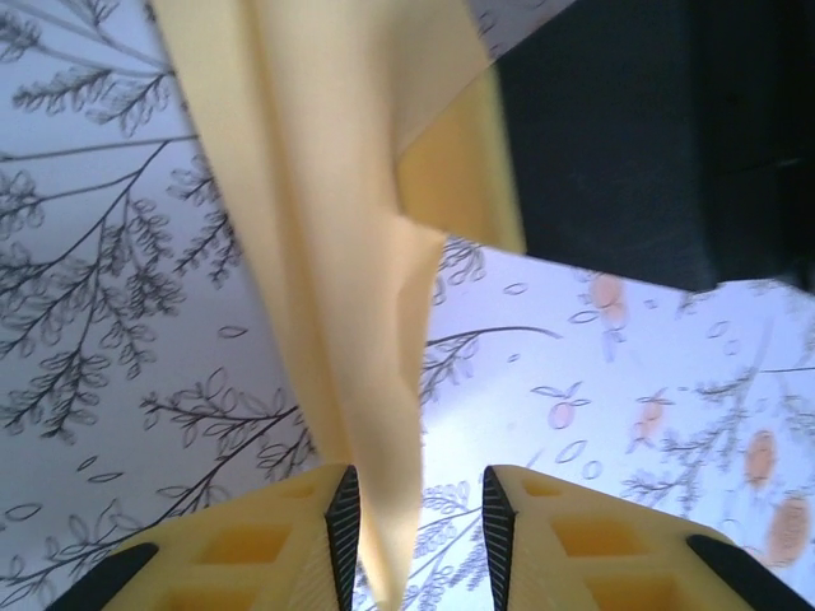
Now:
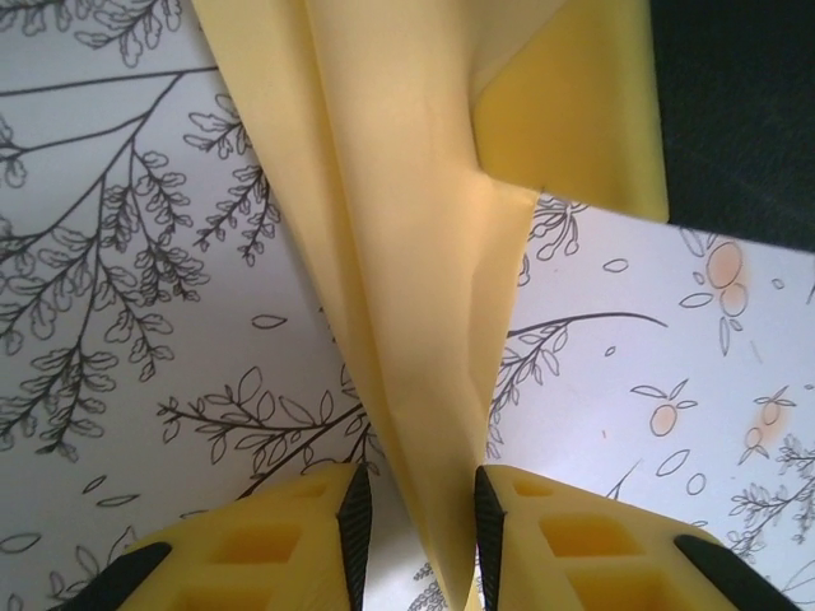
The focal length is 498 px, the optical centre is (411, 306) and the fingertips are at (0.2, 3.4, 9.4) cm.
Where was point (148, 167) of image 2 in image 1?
[139, 211]
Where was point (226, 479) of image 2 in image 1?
[195, 460]
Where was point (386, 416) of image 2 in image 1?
[334, 412]
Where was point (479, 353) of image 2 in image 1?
[406, 359]
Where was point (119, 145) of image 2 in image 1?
[117, 195]
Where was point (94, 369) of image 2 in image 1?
[91, 369]
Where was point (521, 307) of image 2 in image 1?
[437, 322]
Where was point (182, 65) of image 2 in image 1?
[168, 135]
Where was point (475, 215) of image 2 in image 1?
[400, 249]
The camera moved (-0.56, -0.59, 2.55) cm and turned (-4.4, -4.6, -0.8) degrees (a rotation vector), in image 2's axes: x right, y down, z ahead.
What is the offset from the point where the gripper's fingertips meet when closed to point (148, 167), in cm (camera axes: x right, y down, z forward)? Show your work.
Match in image 1: (139, 211)
Lens distortion: small
Corrected for the turn = (139, 211) rotated by (4.4, 4.6, 0.8) degrees = (186, 172)
Disparity in x = 186 - 148 = 38 px
Pixels from centre = 186 - 411 = -225 px
Depth = (focal length * move right - pixels from centre * move ahead) / disparity = (498 * (-0.56) - (-225) * 2.55) / 38 = (-278.88 - (-573.75)) / 38 = 294.87 / 38 = 7.8 cm
Right of the camera = (x - centre x) * depth / focal length = (148 - 411) * 7.8 / 498 = -4.1 cm
Down from the camera = (y - centre y) * depth / focal length = (167 - 306) * 7.8 / 498 = -2.2 cm
Offset = (right, down, depth) - fingertips = (-4.1, -2.2, 7.8) - (0.2, 3.4, 9.4) = (-4.3, -5.6, -1.6) cm
Would closing now pinch that exact spot? no
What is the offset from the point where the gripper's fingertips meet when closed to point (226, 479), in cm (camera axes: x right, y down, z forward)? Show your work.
Match in image 1: (195, 460)
Lens distortion: small
Corrected for the turn = (195, 460) rotated by (4.4, 4.6, 0.8) degrees = (243, 412)
Disparity in y = 412 - 479 = -67 px
Pixels from centre = 412 - 306 = 106 px
Depth = (focal length * move down - pixels from centre * move ahead) / disparity = (498 * (-0.59) - 106 * 2.55) / (-67) = (-293.82 - 270.3) / (-67) = -564.12 / (-67) = 8.4 cm
Right of the camera = (x - centre x) * depth / focal length = (226 - 411) * 8.4 / 498 = -3.1 cm
Down from the camera = (y - centre y) * depth / focal length = (479 - 306) * 8.4 / 498 = 2.9 cm
Offset = (right, down, depth) - fingertips = (-3.1, 2.9, 8.4) - (0.2, 3.4, 9.4) = (-3.3, -0.5, -1.0) cm
Would closing now pinch that exact spot? maybe
